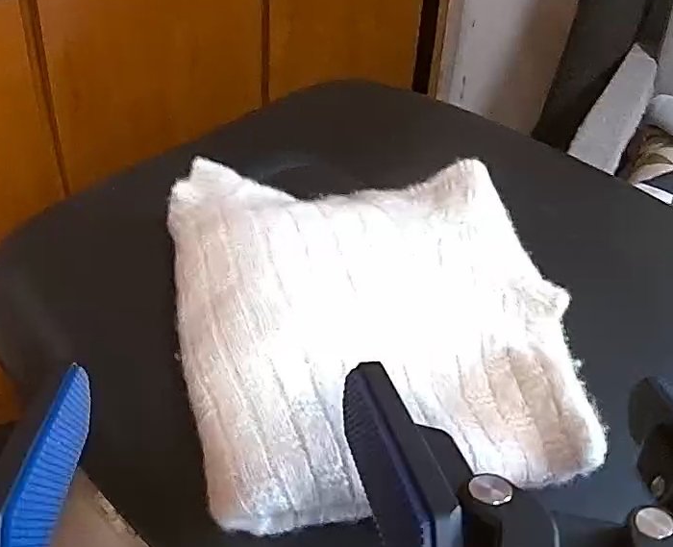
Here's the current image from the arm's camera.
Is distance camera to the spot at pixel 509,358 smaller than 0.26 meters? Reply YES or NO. NO
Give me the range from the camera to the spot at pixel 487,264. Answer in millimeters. Approximately 381 millimeters
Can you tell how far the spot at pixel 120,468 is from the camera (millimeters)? Approximately 333 millimeters
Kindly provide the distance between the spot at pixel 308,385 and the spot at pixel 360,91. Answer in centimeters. Approximately 51.3 centimeters
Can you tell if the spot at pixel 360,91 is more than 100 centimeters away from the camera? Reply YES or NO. NO
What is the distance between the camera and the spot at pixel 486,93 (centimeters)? Approximately 133.1 centimeters
